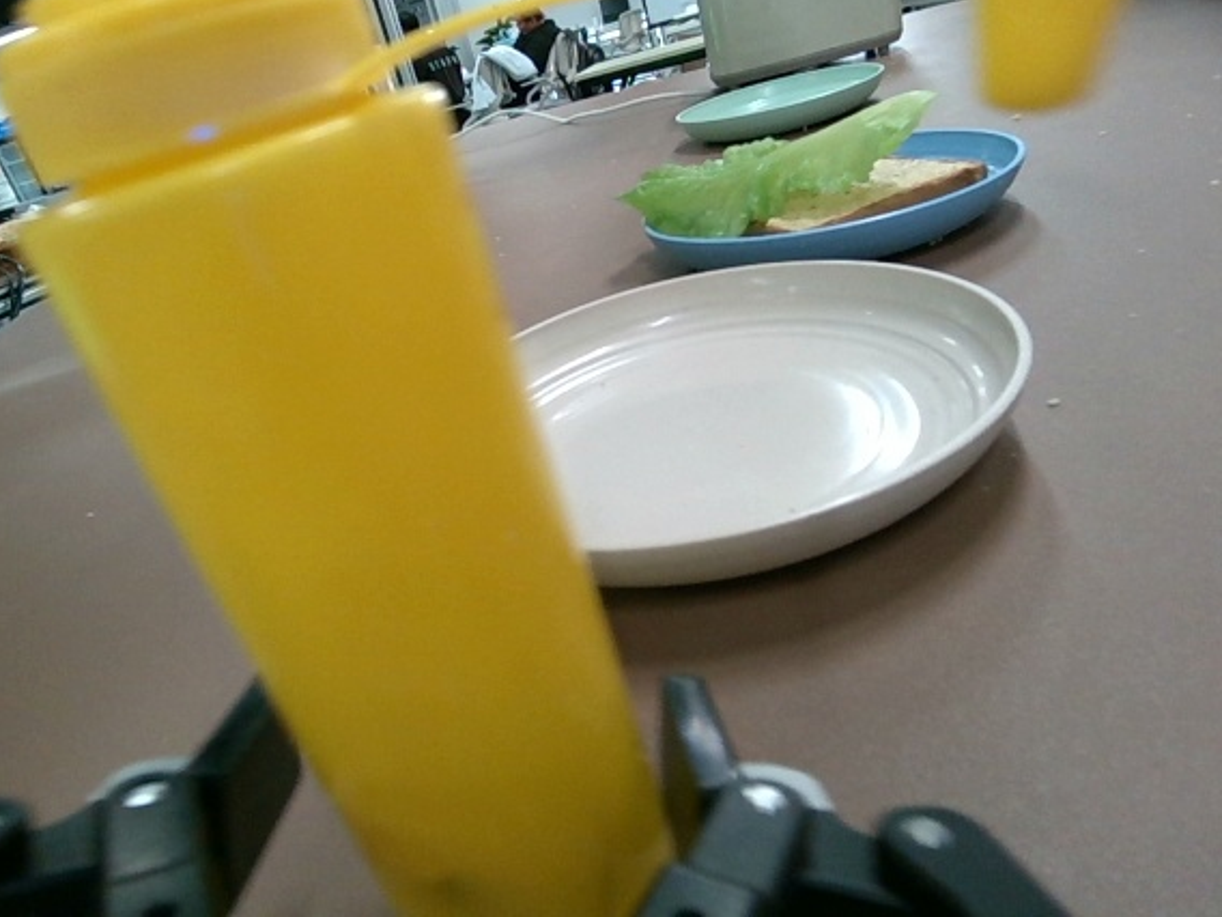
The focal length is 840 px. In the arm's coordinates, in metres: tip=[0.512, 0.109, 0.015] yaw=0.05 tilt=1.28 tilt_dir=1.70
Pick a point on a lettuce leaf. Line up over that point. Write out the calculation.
Lettuce leaf: at (717, 196)
Where the gripper would land: (518, 787)
Error right in the image ≈ 0.120 m
Error up in the image ≈ 0.331 m
Image right, in the arm's axes = (cos(yaw), sin(yaw)) = (cos(0.05), sin(0.05)) = (0.999, 0.050)
Image up, in the arm's axes = (-sin(yaw), cos(yaw)) = (-0.050, 0.999)
Move = error right · image right + error up · image up = 0.120 · (0.999, 0.050) + 0.331 · (-0.050, 0.999) = (0.103, 0.337) m
Target = tip + move = (0.512, 0.109) + (0.103, 0.337) = (0.615, 0.446) m
Distance to move = √(0.103² + 0.337²) = 0.352 m
Lined up already (within 0.02 m)? 0.352 ≥ 0.02, so no
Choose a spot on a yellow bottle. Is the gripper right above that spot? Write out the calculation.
Yellow bottle: at (263, 259)
Where the gripper would land: (518, 787)
Error right in the image ≈ 0.014 m (measured parallel to the ground, though from here the point appears left of the landing spot)
Error up in the image ≈ -0.052 m (measured parallel to the ground, though from here the point appears above the landing spot)
Image right, in the arm's axes = (cos(yaw), sin(yaw)) = (cos(0.05), sin(0.05)) = (0.999, 0.050)
Image up, in the arm's axes = (-sin(yaw), cos(yaw)) = (-0.050, 0.999)
Move = error right · image right + error up · image up = 0.014 · (0.999, 0.050) + (-0.052) · (-0.050, 0.999) = (0.017, -0.051) m
Target = tip + move = (0.512, 0.109) + (0.017, -0.051) = (0.529, 0.058) m
Distance to move = √(0.017² + (-0.051)²) = 0.054 m
Lined up (within 0.02 m)? 0.054 ≥ 0.02, so no
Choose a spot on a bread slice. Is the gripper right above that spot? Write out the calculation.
Bread slice: at (900, 184)
Where the gripper would land: (518, 787)
Error right in the image ≈ 0.207 m
Error up in the image ≈ 0.304 m
Image right, in the arm's axes = (cos(yaw), sin(yaw)) = (cos(0.05), sin(0.05)) = (0.999, 0.050)
Image up, in the arm's axes = (-sin(yaw), cos(yaw)) = (-0.050, 0.999)
Move = error right · image right + error up · image up = 0.207 · (0.999, 0.050) + 0.304 · (-0.050, 0.999) = (0.192, 0.314) m
Target = tip + move = (0.512, 0.109) + (0.192, 0.314) = (0.704, 0.423) m
Distance to move = √(0.192² + 0.314²) = 0.368 m
Lined up (within 0.02 m)? 0.368 ≥ 0.02, so no
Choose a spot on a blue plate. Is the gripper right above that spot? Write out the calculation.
Blue plate: at (889, 233)
Where the gripper would land: (518, 787)
Error right in the image ≈ 0.176 m
Error up in the image ≈ 0.242 m
Image right, in the arm's axes = (cos(yaw), sin(yaw)) = (cos(0.05), sin(0.05)) = (0.999, 0.050)
Image up, in the arm's axes = (-sin(yaw), cos(yaw)) = (-0.050, 0.999)
Move = error right · image right + error up · image up = 0.176 · (0.999, 0.050) + 0.242 · (-0.050, 0.999) = (0.164, 0.251) m
Target = tip + move = (0.512, 0.109) + (0.164, 0.251) = (0.676, 0.360) m
Distance to move = √(0.164² + 0.251²) = 0.300 m
Lined up (within 0.02 m)? 0.300 ≥ 0.02, so no
